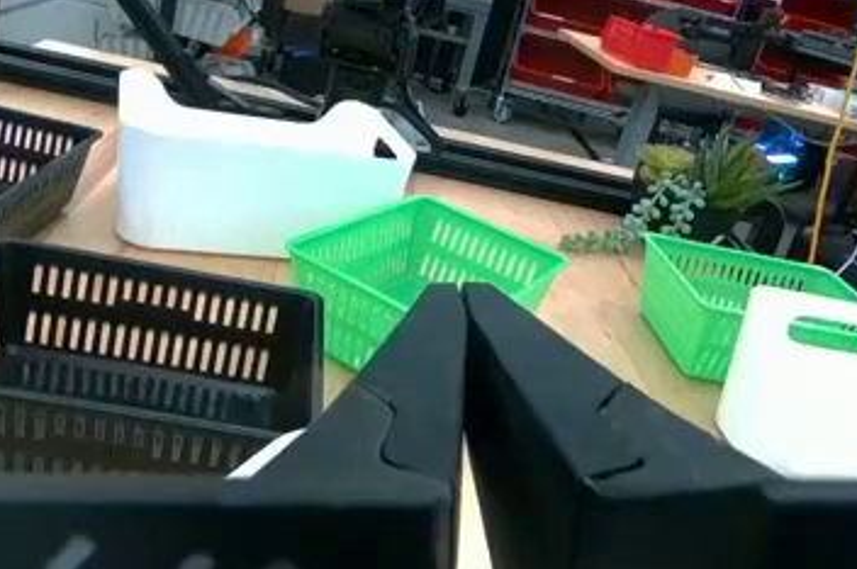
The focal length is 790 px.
Query: In this image, would the black basket located at [88, 361] be right or left of the bright green basket located at [417, 234]?
Result: left
Query: Judging by the image, which way, down or up, should the bright green basket located at [417, 234] go to reach the black basket located at [88, 361]?
Result: down
